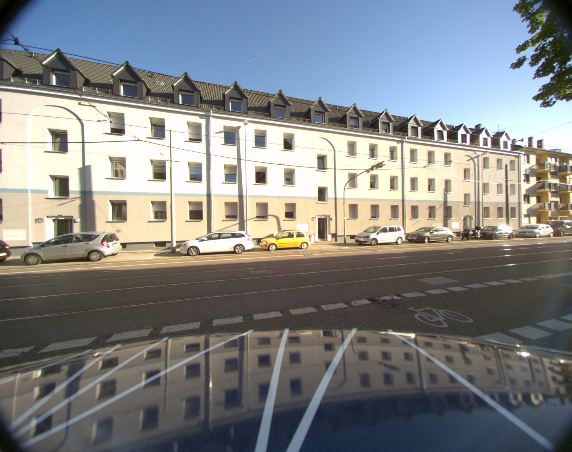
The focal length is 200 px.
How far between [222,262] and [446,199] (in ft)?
84.4

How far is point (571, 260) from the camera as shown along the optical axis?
801 cm

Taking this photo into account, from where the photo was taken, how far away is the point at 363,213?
20.0 m

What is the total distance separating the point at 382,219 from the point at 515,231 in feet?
54.8

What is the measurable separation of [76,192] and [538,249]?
28672 millimetres

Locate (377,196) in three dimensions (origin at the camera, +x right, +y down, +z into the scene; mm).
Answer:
(9159, -3206, 20402)

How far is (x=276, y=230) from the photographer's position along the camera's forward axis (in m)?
17.4

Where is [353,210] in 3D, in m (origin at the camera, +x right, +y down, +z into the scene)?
(6.65, -1.76, 20.02)

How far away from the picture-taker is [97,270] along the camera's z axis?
916 cm

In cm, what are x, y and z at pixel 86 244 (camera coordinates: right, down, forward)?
(-1078, 88, 1078)

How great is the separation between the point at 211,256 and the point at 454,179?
27.7 meters

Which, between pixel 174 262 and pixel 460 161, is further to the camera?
pixel 460 161

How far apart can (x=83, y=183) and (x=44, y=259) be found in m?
5.85

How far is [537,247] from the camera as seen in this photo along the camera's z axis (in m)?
12.2

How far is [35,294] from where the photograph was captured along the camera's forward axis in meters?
5.60

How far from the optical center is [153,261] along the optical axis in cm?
1145

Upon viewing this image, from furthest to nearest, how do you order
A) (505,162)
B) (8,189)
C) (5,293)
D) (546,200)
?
(546,200) > (505,162) > (8,189) > (5,293)

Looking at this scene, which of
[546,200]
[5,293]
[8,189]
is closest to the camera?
[5,293]

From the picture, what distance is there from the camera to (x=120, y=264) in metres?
11.0

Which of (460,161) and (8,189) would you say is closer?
(8,189)

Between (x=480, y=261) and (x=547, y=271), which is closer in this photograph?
(x=547, y=271)

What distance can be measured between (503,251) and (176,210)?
820 inches

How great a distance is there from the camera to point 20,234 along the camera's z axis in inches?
500
